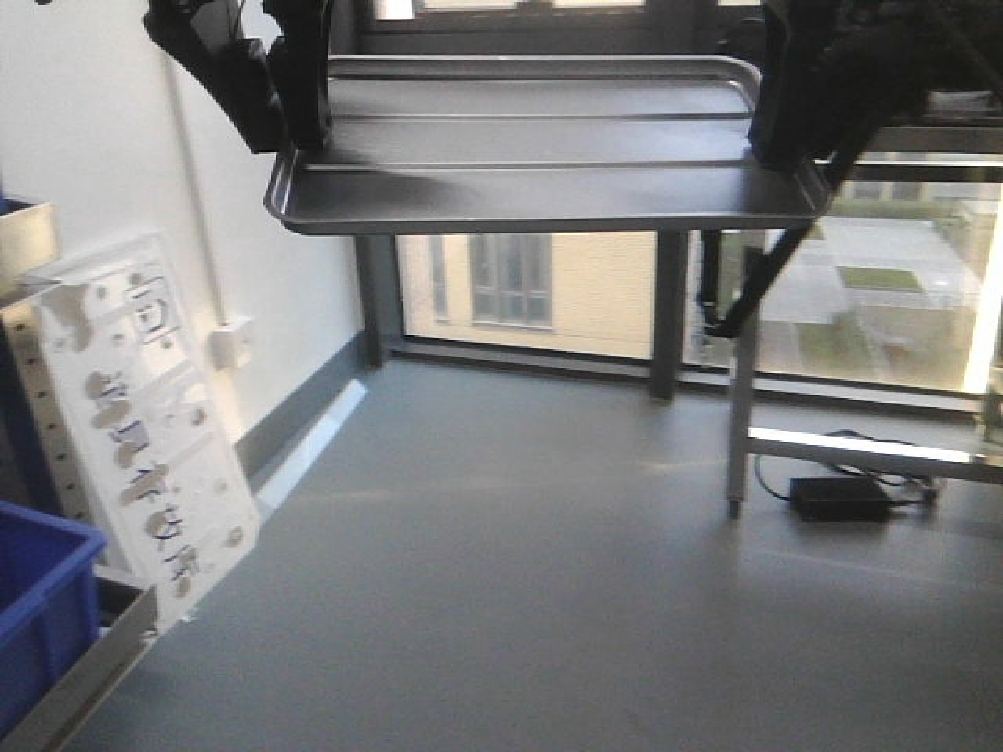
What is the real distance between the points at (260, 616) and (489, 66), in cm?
120.1
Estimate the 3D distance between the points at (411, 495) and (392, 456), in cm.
18.6
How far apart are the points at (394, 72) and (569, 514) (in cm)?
129.7
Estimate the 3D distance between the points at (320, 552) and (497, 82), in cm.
125.6
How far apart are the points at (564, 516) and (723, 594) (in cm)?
35.7
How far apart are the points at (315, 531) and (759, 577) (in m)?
0.870
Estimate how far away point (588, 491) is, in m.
1.685
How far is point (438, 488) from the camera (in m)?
1.741
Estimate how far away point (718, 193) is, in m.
0.339
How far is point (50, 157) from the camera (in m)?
1.264
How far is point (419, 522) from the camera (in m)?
1.620
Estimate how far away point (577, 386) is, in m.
2.152
